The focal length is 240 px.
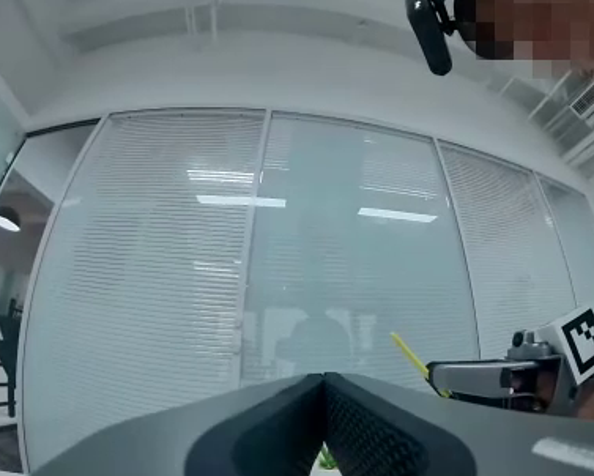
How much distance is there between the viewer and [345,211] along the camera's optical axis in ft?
3.69

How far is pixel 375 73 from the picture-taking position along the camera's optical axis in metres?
1.71

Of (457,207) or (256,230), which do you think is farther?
(457,207)

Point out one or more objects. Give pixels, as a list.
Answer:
- knife [408, 353]

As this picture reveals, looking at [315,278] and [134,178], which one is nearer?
[315,278]

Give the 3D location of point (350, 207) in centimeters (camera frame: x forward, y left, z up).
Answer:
(113.8, -26.0, 15.3)

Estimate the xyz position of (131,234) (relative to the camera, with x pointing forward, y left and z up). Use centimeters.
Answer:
(102.5, 77.8, 2.9)

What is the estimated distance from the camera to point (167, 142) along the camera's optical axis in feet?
4.14

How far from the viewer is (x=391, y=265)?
102.4cm

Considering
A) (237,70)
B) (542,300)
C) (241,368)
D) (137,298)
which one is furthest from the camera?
(237,70)

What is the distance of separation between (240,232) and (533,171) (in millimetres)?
2412

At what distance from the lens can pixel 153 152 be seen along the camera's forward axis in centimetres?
122.9

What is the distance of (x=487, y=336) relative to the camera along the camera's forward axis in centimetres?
89.8

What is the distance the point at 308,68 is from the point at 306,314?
1.77 metres

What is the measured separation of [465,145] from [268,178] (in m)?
1.42

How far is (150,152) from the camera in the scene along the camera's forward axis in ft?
4.03

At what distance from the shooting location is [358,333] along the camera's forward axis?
2.925 ft

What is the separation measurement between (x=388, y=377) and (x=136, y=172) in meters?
1.57
